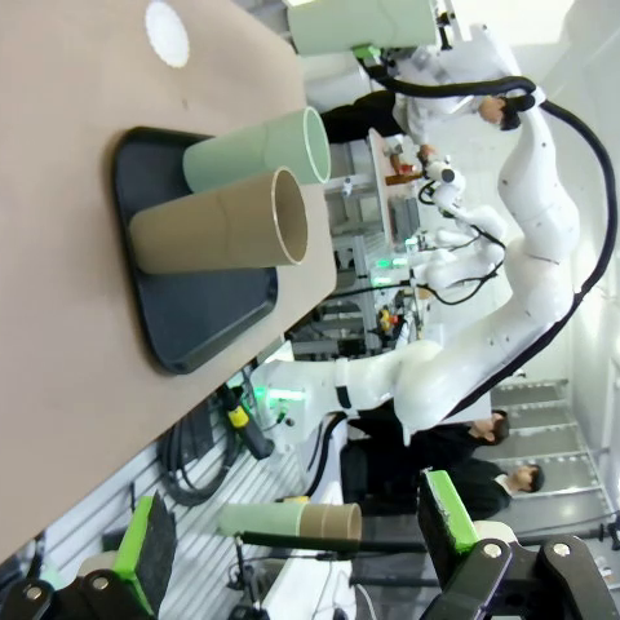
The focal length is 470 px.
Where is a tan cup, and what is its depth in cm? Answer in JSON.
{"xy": [246, 225], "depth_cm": 37.5}
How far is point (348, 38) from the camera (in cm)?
45.6
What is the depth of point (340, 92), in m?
3.857
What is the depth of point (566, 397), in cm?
440.7
